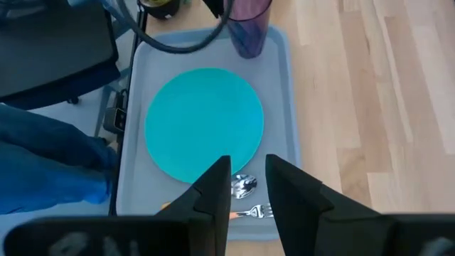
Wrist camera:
If this photo were turned upside down, which would then appear higher in it: the fork at (259,212) or the purple cup at (247,24)?
a) the fork
b) the purple cup
Answer: a
To come at the fork at (259,212) from its side facing away from the gripper, should you approach it from its left or right, in the camera's view?
a) right
b) left
Answer: a
